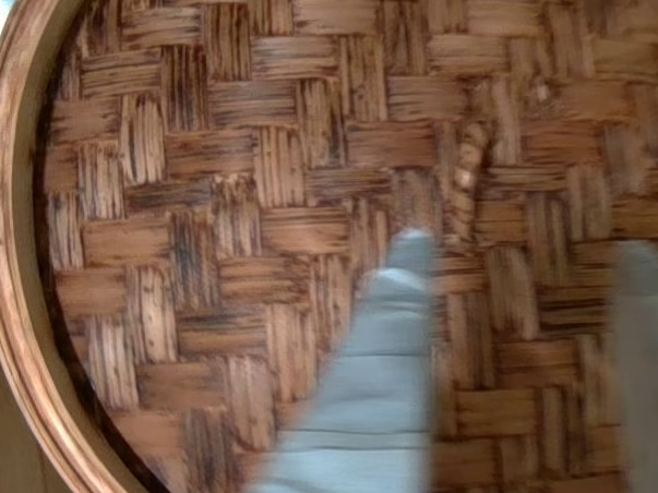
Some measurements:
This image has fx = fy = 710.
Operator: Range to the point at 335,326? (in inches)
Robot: 8.2
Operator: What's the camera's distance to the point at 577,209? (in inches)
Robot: 8.2
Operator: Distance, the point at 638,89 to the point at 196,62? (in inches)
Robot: 5.3
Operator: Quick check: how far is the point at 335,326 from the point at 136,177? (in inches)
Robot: 2.9
